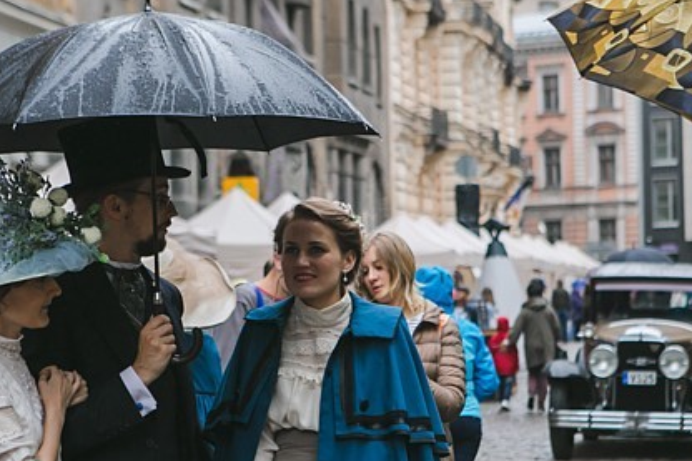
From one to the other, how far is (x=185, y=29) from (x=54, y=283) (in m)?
0.90

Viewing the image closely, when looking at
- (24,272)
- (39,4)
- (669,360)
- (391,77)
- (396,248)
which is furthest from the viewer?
(391,77)

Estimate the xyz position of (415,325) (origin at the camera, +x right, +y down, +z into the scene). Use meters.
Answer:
(0.31, 0.43, 7.47)

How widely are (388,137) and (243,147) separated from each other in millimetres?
42561

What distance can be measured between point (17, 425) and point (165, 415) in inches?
22.0

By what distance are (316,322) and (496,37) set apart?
59319 mm

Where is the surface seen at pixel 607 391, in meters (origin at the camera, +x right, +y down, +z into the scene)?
(2.75, 1.69, 17.28)

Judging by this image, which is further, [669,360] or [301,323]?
[669,360]

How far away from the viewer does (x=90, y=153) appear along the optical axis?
502 centimetres

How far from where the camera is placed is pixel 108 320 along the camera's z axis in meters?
4.74

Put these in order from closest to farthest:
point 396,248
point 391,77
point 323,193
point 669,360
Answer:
1. point 396,248
2. point 669,360
3. point 323,193
4. point 391,77

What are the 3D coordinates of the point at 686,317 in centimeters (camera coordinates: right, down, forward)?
(373, 95, 1806)

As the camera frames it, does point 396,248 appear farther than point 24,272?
Yes

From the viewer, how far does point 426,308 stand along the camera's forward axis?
758cm

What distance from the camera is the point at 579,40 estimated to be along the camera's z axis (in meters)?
5.27

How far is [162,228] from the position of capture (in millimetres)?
5007

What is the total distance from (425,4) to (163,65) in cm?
4866

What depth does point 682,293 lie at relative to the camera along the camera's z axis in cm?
1826

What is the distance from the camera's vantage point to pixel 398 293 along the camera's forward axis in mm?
7473

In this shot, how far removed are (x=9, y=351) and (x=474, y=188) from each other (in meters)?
22.6

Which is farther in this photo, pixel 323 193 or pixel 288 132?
pixel 323 193

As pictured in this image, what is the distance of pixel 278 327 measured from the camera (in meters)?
4.92

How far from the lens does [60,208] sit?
4.58 m
